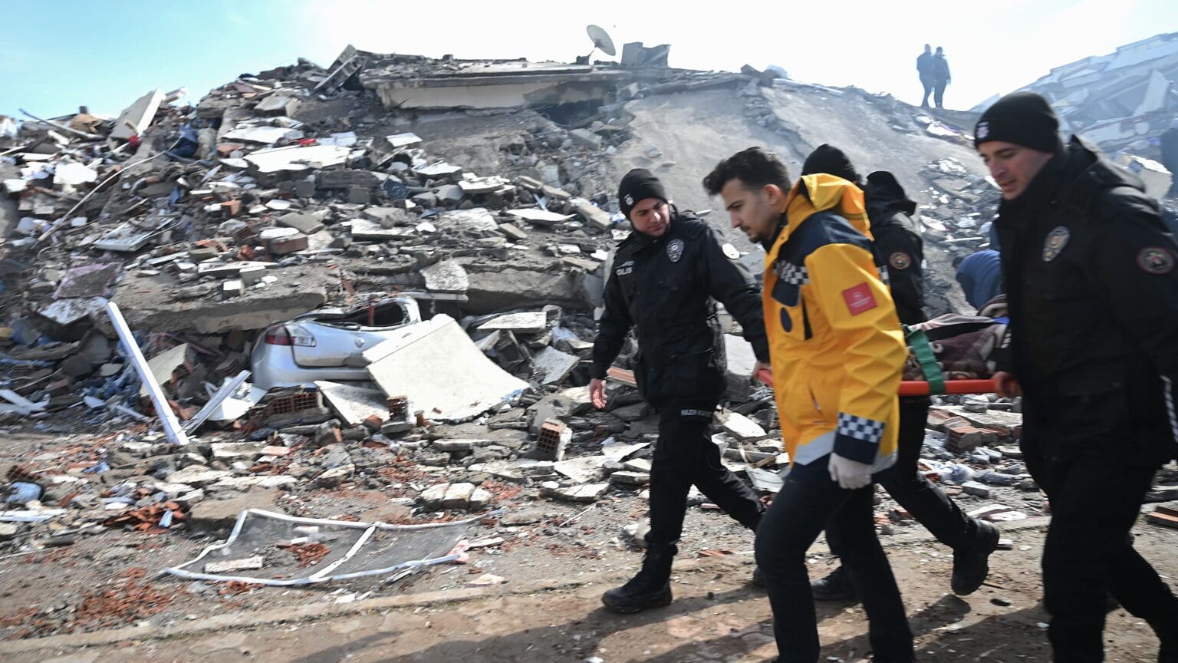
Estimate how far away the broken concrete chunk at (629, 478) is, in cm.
521.9
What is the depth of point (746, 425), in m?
6.029
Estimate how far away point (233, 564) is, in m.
4.242
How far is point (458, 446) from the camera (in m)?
6.344
